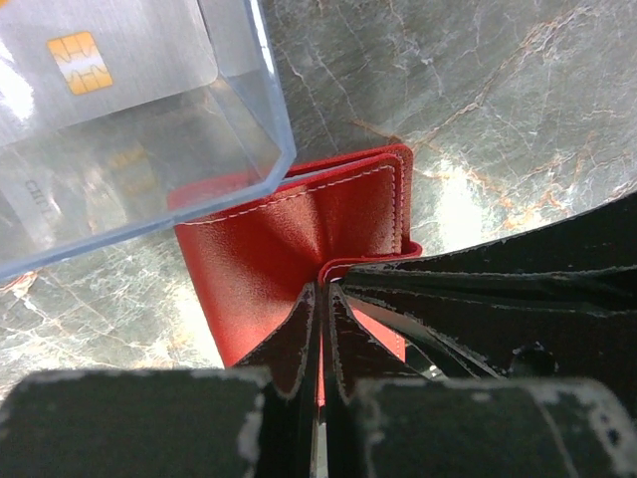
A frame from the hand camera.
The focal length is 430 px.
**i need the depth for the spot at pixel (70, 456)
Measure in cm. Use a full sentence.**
Judging by eye, the spot at pixel (70, 456) is 3.0 centimeters from the camera.

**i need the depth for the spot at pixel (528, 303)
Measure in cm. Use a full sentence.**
Judging by eye, the spot at pixel (528, 303) is 8.8 centimeters from the camera.

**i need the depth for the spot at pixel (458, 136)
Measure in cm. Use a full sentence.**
Judging by eye, the spot at pixel (458, 136) is 15.4 centimeters from the camera.

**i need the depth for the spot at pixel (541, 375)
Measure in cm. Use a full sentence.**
Judging by eye, the spot at pixel (541, 375) is 7.5 centimeters from the camera.

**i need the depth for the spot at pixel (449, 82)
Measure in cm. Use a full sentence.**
Judging by eye, the spot at pixel (449, 82) is 14.0 centimeters from the camera.

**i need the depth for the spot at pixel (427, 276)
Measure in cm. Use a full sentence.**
Judging by eye, the spot at pixel (427, 276) is 11.3 centimeters from the camera.

